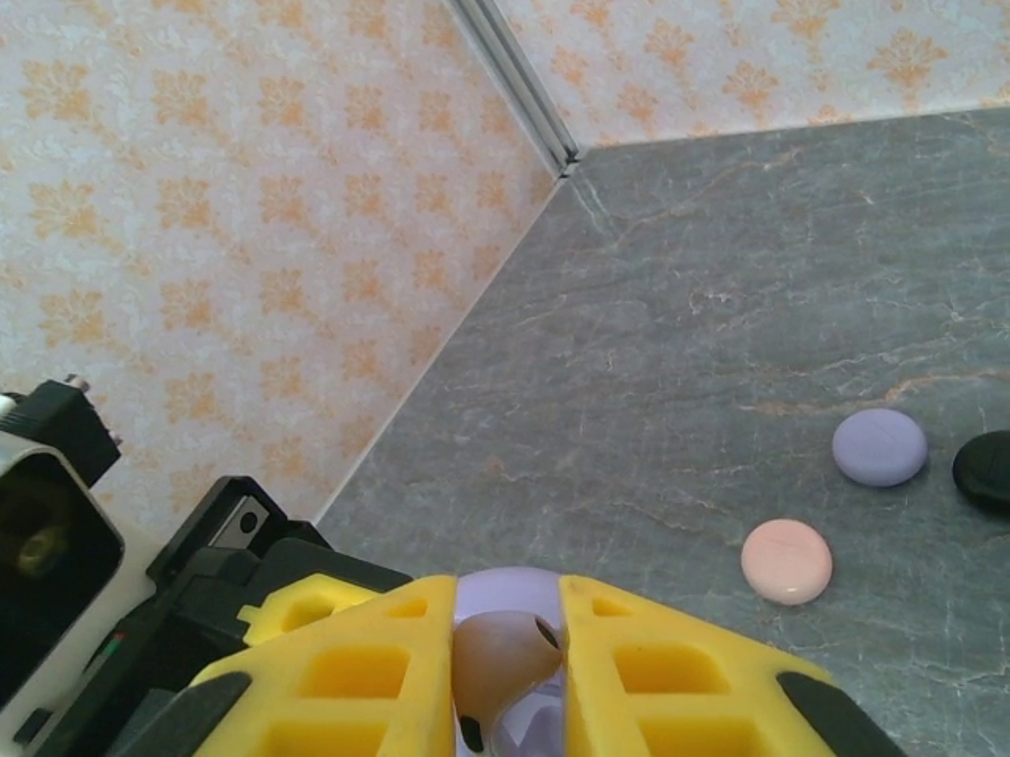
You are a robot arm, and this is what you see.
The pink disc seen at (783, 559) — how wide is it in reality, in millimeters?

47 mm.

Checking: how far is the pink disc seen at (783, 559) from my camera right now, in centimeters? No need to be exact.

35 cm.

